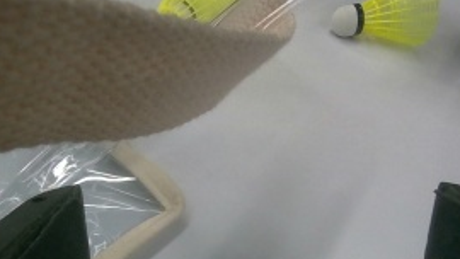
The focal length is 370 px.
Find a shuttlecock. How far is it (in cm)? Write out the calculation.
Pixel: (396, 16)
Opposite edges: (338, 8), (437, 8)
Size in pixels = 437 - 338 = 99 px
Physical size ≈ 8.0 cm
Distance from the camera = focal length × physical size / size in pixels = 370 × 8.0 / 99 = 29.9 cm
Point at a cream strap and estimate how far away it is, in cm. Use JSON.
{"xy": [7, 65], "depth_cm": 3.8}
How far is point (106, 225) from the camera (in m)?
0.158
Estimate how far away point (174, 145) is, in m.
0.203
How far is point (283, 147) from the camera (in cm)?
21.9
